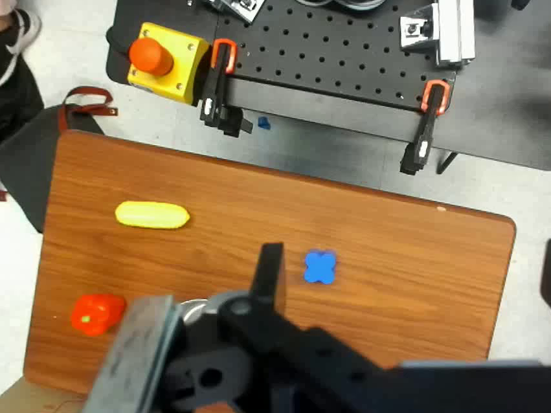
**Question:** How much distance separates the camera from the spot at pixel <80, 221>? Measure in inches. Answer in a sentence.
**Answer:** In this image, the depth of the spot at pixel <80, 221> is roughly 25.8 inches.

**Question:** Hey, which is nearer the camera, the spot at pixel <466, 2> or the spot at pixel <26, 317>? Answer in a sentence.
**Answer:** In this photo, of the spot at pixel <466, 2> and the spot at pixel <26, 317>, the one closer to the camera is the spot at pixel <466, 2>.

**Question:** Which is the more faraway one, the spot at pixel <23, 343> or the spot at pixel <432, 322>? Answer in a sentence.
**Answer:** For the spot at pixel <23, 343> versus the spot at pixel <432, 322>, the deeper object is the spot at pixel <23, 343>.

